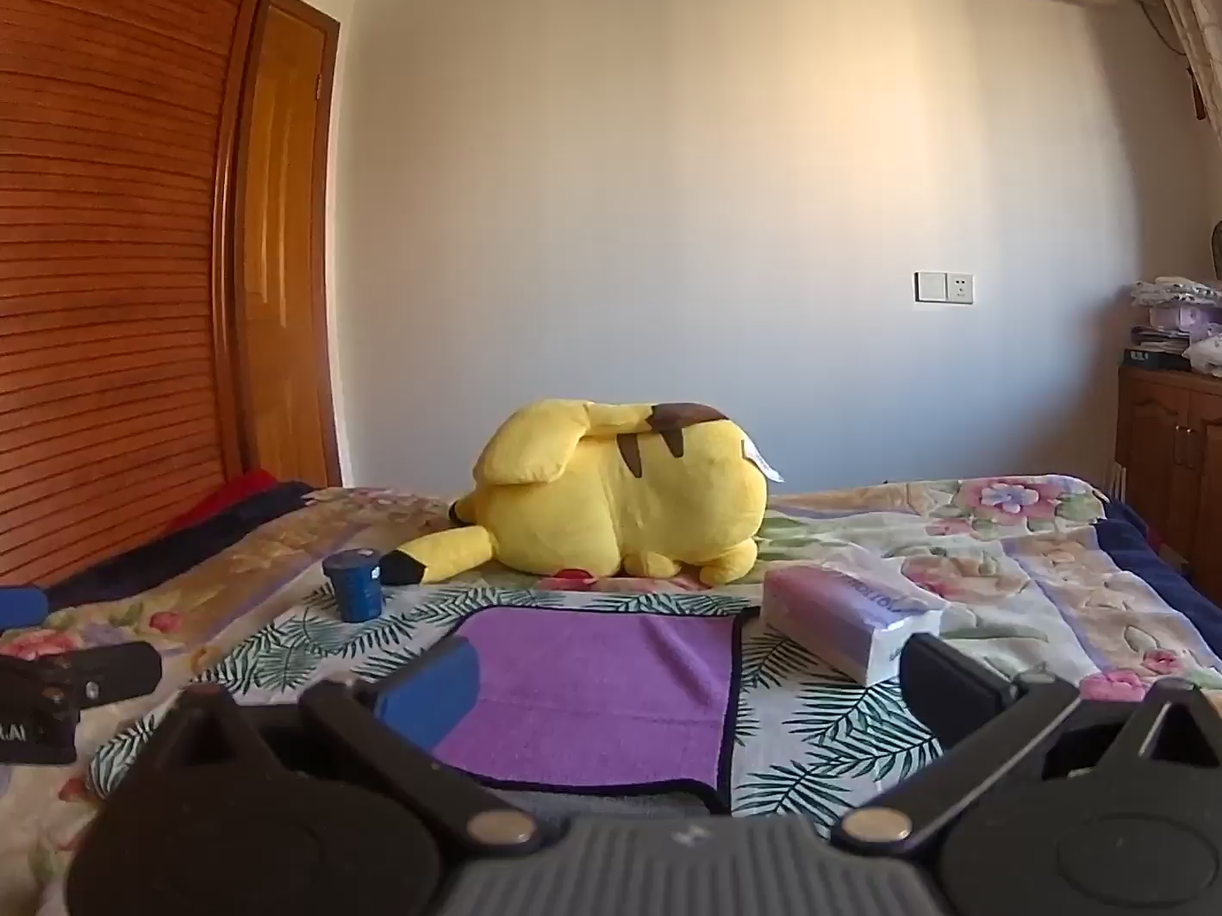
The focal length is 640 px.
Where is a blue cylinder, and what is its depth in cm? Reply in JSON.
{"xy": [352, 572], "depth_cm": 59.2}
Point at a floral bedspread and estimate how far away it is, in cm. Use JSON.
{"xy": [1022, 572], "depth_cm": 72.9}
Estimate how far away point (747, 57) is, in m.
1.512
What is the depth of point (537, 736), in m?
0.425
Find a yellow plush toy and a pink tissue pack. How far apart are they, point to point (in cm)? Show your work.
Yellow plush toy: pixel (644, 490), depth ≈ 78.1 cm
Pink tissue pack: pixel (854, 615), depth ≈ 49.4 cm
Gap across the image ≈ 21.4 cm
Depth gap = 78.1 - 49.4 = 28.7 cm
Distance = √(gap across the image² + depth gap²) = √(21.4² + 28.7²) = 35.8 cm
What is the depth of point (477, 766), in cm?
38.5
